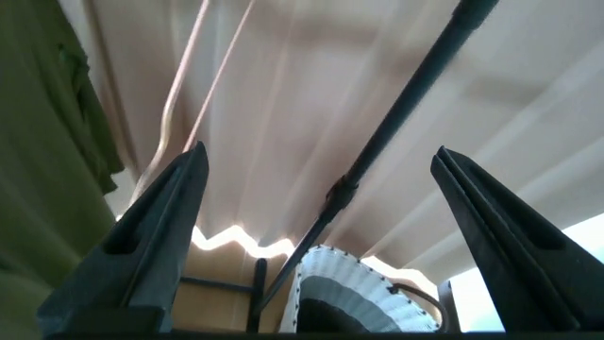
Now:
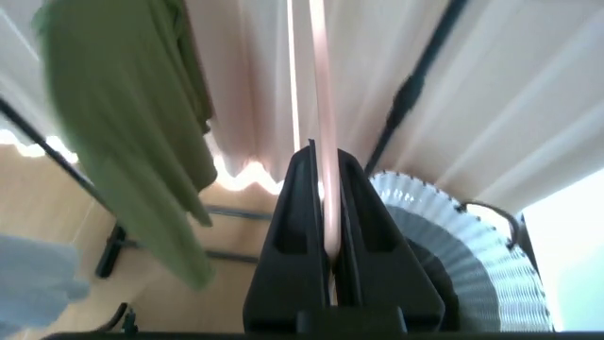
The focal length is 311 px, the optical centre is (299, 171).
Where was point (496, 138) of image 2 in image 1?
[427, 213]
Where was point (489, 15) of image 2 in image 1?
[423, 108]
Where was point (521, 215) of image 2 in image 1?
[448, 282]
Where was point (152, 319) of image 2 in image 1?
out of view
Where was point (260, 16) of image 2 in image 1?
[199, 78]
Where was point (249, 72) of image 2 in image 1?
[184, 128]
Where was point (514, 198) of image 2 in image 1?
[442, 267]
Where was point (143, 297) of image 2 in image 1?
out of view
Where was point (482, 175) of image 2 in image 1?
[414, 244]
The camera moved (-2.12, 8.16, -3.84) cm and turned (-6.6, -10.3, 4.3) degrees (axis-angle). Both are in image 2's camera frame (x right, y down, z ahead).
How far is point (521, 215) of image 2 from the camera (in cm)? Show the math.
In image 1: (448, 282)
Lens distortion: small
With the camera's turn undone = (448, 282) rotated by (6.6, 10.3, -4.3) degrees = (525, 239)
Parallax in y = 239 - 215 = 24 px
Pixels from centre = 239 - 171 = 68 px
Depth = (focal length * move down - pixels from centre * move ahead) / parallax = (311 * 8.16 - 68 * (-3.84)) / 24 = (2537.76 - (-261.12)) / 24 = 2798.88 / 24 = 116.6 cm
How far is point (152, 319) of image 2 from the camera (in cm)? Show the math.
In image 1: out of view, so can't triangulate
Depth ~ 94.3 cm
